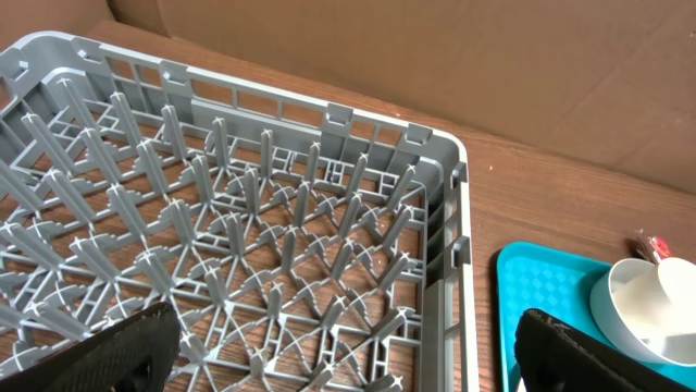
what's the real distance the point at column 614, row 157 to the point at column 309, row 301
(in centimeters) About 55.4 centimeters.
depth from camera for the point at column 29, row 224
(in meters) About 0.363 meters.
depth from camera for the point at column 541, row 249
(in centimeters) About 45.4 centimeters.
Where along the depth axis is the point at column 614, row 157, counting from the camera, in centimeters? About 57.9 centimeters.
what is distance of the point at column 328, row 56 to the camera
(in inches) About 21.7 inches.
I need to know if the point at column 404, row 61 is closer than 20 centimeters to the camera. No.
